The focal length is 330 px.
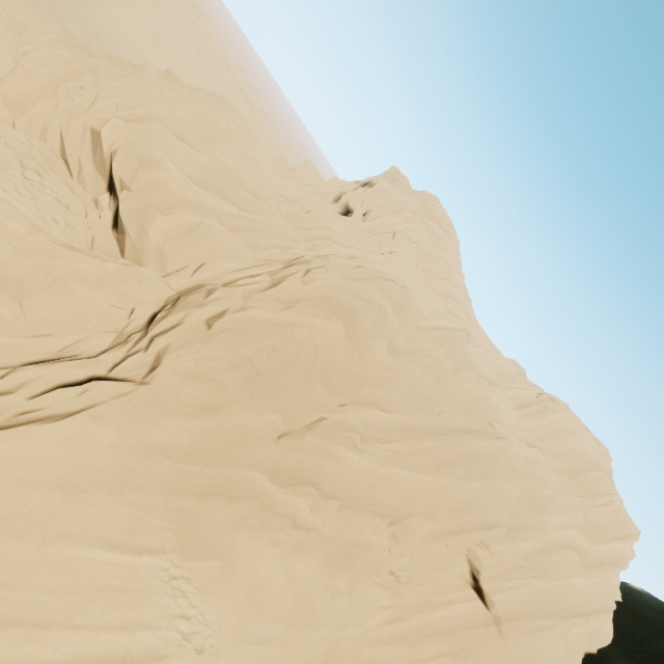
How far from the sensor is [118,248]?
13.7 m

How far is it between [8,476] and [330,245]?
1291cm

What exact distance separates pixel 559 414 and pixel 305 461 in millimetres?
14435

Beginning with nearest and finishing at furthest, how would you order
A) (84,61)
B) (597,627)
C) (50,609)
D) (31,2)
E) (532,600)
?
(50,609), (532,600), (597,627), (84,61), (31,2)

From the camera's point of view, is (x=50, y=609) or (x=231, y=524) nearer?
(x=50, y=609)

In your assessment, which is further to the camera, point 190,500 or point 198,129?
point 198,129

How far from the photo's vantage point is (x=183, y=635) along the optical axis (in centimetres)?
653

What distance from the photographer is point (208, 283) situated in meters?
11.0

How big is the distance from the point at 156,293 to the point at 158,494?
21.1ft

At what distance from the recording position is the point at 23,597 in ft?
18.6

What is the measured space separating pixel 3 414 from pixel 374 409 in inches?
374

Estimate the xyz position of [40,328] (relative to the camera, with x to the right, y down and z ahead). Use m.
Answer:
(-9.29, -0.12, 10.60)

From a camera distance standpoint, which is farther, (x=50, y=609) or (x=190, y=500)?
(x=190, y=500)

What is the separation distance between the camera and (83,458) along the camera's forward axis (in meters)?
6.76

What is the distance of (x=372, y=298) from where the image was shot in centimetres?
981

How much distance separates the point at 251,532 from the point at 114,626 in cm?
295

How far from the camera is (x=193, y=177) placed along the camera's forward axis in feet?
39.4

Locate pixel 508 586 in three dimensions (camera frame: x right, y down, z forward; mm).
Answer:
(6793, 9782, 12750)

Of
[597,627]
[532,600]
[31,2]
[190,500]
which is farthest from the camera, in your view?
[31,2]

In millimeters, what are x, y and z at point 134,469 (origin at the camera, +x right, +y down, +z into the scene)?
(-4274, 2973, 7180)

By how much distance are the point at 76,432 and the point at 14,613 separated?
2929 mm

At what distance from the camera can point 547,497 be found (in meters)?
14.0

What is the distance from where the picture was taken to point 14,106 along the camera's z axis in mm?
15336
